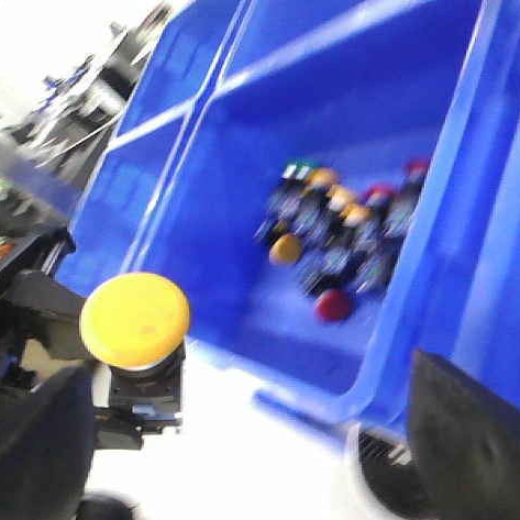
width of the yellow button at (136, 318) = 3.7 centimeters
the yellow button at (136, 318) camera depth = 18.8 centimeters
